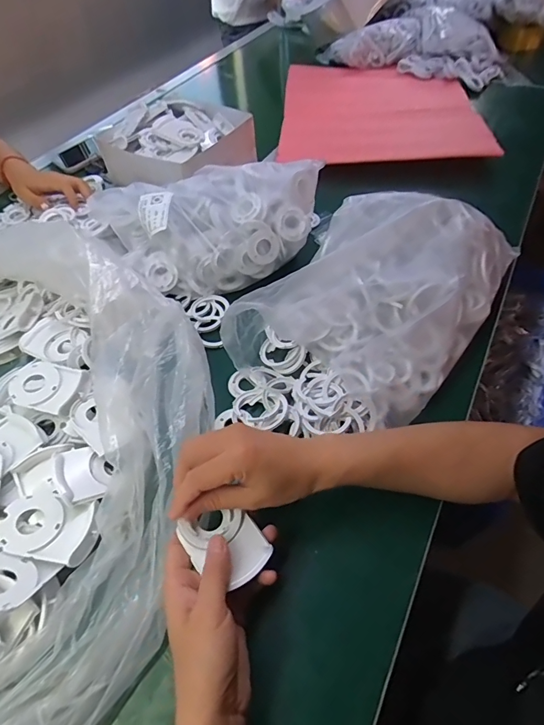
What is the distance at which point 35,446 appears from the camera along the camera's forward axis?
42.8cm

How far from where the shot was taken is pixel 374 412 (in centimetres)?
43.6

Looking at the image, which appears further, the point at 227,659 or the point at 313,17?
the point at 313,17

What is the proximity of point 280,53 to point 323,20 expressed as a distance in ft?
2.026

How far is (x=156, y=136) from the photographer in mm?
688

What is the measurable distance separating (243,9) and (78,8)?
838mm

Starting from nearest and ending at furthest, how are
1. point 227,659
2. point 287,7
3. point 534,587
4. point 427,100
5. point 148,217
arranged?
point 227,659, point 534,587, point 148,217, point 427,100, point 287,7

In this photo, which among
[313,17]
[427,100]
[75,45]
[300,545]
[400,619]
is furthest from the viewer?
[75,45]

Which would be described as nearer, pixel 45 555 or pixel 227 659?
pixel 227 659

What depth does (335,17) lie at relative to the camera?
3.253 feet

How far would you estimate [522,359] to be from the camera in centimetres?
84.9

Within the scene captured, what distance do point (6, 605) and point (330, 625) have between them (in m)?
0.260

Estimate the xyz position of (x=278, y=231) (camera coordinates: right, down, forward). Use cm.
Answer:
(0.9, -17.5, 55.3)

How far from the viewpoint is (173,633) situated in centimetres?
28.5

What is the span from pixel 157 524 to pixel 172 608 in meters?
0.077

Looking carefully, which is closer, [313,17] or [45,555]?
[45,555]

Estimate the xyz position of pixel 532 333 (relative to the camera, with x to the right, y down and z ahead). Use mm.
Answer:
(539, -59, 857)

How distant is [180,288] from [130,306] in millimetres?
107

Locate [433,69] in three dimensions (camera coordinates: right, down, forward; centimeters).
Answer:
(37.1, -67.6, 95.4)

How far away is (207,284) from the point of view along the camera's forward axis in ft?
1.930

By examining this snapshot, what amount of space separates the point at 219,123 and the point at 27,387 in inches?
21.74

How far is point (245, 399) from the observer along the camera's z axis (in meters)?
0.473

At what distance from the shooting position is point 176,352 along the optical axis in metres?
0.438
